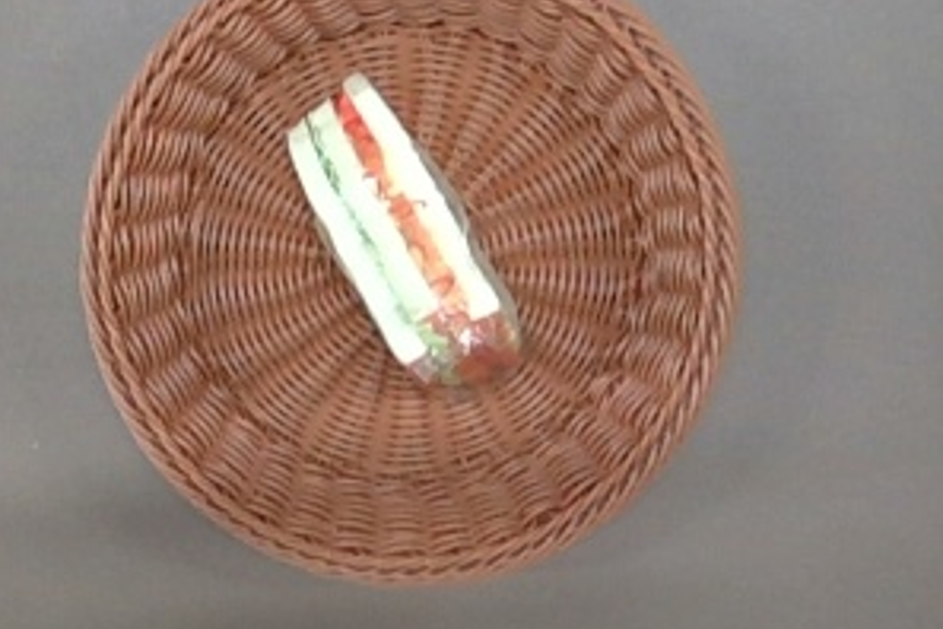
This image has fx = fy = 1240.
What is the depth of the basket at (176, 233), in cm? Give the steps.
True size ≈ 29.2 cm
Edge pixels: (84, 252), (741, 252)
Size in pixels = 741 − 84 = 657 px
Distance = focal length × true size / size in pixels = 1240 × 29.2 / 657 = 55.1 cm
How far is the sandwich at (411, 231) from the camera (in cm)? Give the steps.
True size ≈ 5.4 cm
Edge pixels: (343, 271), (458, 205)
Size in pixels = √((458 − 343)² + (271 − 205)²) = 133 px
Distance = focal length × true size / size in pixels = 1240 × 5.4 / 133 = 50.3 cm
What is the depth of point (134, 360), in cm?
56.9
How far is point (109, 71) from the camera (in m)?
0.592
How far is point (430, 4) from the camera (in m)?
0.558
